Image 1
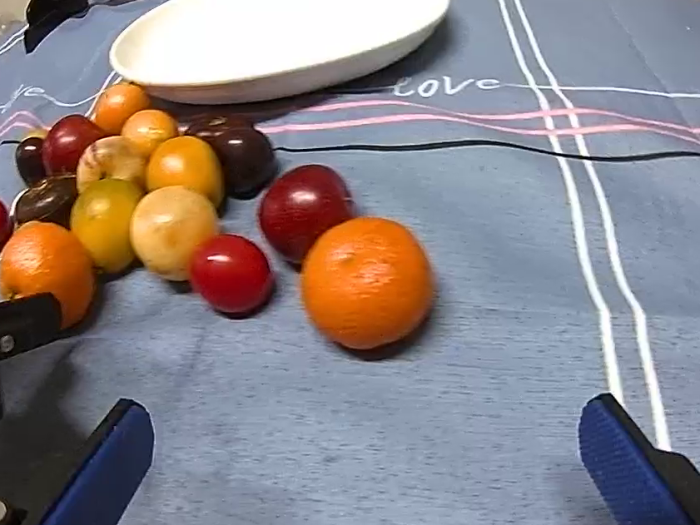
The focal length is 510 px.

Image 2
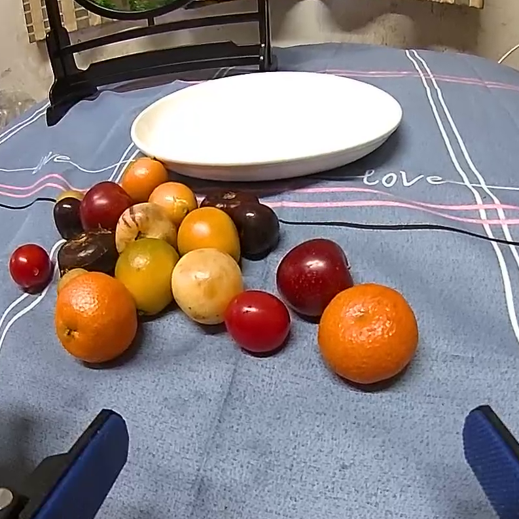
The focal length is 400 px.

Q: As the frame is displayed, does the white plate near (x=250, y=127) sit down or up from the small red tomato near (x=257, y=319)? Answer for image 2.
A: Up
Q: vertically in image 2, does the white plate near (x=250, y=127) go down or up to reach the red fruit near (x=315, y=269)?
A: Down
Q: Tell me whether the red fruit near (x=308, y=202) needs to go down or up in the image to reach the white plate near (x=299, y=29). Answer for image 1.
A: Up
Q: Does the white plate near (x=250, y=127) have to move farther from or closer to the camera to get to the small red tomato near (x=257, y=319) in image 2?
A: Closer
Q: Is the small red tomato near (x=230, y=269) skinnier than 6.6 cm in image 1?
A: Yes
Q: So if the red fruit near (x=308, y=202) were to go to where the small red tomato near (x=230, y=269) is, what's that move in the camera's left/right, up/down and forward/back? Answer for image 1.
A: Left 2.7 cm, down 2.5 cm, back 1.0 cm
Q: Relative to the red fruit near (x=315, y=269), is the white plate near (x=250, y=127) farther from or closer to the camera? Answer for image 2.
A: Farther
